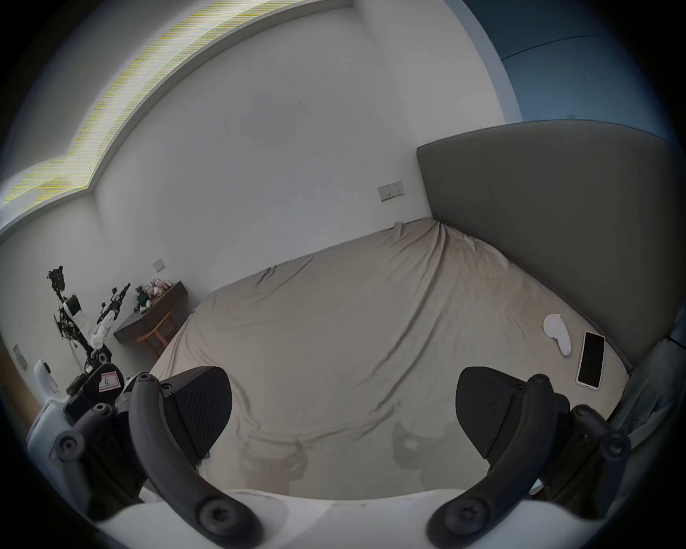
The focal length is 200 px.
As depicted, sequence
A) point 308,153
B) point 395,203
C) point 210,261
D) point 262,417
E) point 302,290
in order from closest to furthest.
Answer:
point 262,417 → point 302,290 → point 308,153 → point 395,203 → point 210,261

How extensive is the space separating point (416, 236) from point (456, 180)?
41.0 centimetres

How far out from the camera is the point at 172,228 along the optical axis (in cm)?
133.7

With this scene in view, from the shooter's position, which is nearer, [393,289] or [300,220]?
[393,289]

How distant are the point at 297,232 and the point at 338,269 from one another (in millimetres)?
522

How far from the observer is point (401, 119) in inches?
42.09

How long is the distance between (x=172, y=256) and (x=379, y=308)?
1.888 metres

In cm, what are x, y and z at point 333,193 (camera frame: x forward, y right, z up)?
(130.6, -6.5, 55.3)

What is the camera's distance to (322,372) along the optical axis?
21.19 inches

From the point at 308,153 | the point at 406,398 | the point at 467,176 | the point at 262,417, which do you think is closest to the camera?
the point at 406,398

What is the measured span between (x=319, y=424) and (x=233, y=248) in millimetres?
1450

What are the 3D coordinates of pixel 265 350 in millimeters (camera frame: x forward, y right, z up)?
(702, -292, -286)

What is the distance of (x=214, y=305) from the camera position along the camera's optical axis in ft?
4.288

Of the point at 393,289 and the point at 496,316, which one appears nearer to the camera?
the point at 496,316

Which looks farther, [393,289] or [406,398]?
[393,289]

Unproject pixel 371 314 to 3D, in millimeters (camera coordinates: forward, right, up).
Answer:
(691, 99, -138)

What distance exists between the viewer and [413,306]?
2.112 feet

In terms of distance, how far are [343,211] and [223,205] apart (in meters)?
0.900

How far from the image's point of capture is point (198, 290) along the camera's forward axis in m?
1.616

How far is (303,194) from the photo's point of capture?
130.3 cm

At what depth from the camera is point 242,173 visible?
3.957ft

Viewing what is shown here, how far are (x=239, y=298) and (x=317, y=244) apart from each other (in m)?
0.672

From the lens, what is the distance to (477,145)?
54.3 centimetres
